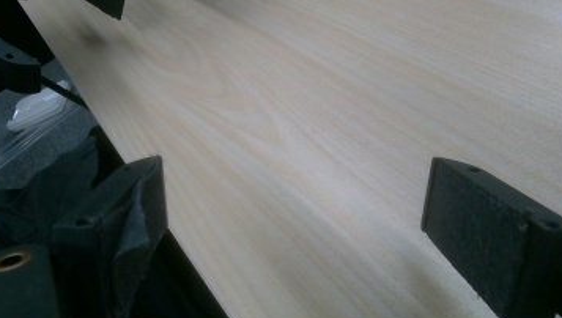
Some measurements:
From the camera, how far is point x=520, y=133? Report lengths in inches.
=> 5.4 in
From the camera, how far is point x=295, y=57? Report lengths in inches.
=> 7.4 in
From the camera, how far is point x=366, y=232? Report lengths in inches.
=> 5.1 in
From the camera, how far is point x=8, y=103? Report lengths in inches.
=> 52.5 in
